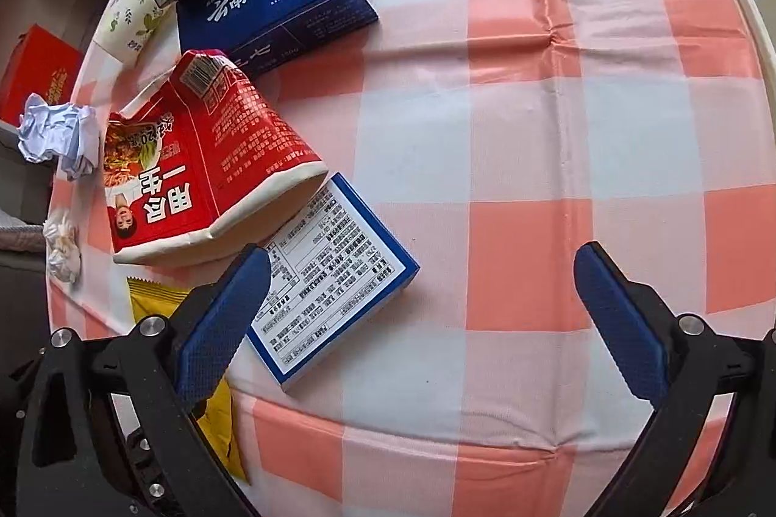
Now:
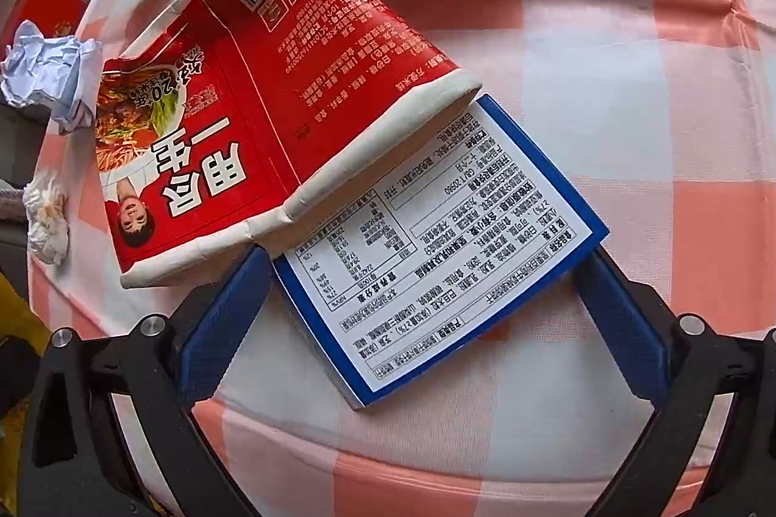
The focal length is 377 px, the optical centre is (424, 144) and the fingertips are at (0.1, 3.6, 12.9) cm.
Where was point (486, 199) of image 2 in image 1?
[337, 246]
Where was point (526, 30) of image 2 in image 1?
[364, 92]
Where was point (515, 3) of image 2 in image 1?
[360, 71]
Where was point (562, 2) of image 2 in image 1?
[393, 64]
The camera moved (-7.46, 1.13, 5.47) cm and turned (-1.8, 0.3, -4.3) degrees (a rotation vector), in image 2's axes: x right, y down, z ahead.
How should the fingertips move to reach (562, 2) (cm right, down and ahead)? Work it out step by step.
Match in image 1: (393, 64)
Lens distortion: too large to triangulate
Depth ≈ 13.6 cm
Right of the camera ≈ 5.5 cm
Down from the camera ≈ -5.7 cm
Offset = (right, down, depth) − fingertips = (5.5, -5.7, 13.6) − (0.1, 3.6, 12.9) = (5.4, -9.3, 0.7) cm
Between the fingers? no
